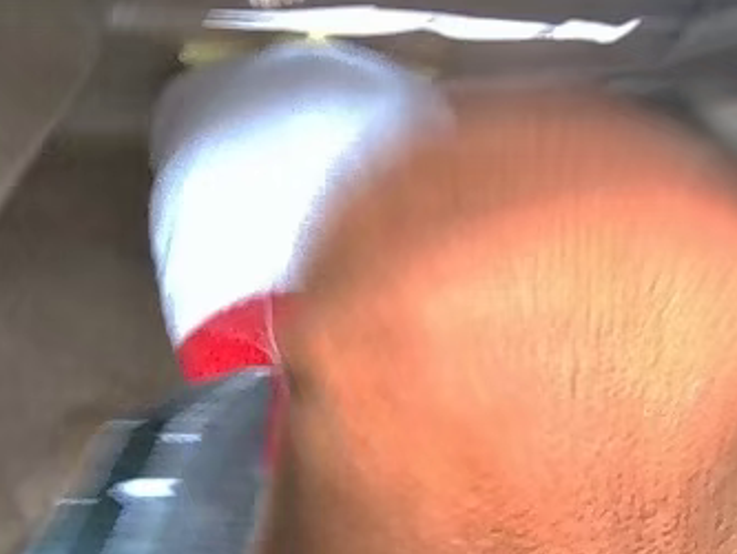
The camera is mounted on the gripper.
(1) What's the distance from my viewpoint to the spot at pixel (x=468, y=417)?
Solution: Approx. 10 cm.
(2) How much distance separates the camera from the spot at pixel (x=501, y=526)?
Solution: Approx. 9 cm.
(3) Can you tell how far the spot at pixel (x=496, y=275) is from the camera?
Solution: Approx. 11 cm.
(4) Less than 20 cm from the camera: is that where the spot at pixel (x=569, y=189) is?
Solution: Yes.
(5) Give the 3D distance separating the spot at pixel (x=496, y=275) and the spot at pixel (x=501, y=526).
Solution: Approx. 3 cm.
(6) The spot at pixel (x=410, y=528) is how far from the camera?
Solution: Approx. 9 cm.
